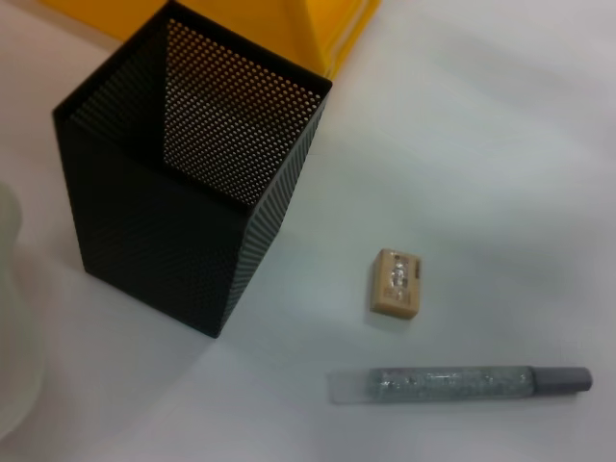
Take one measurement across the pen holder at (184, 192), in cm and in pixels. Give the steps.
Physical span ≈ 12.5 cm
Edges: (109, 283), (236, 34)
Span in pixels = sqrt((236 - 109)^2 + (283 - 34)^2) = 280 px
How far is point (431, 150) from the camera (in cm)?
36.6
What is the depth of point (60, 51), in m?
0.351
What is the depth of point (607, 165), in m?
0.390
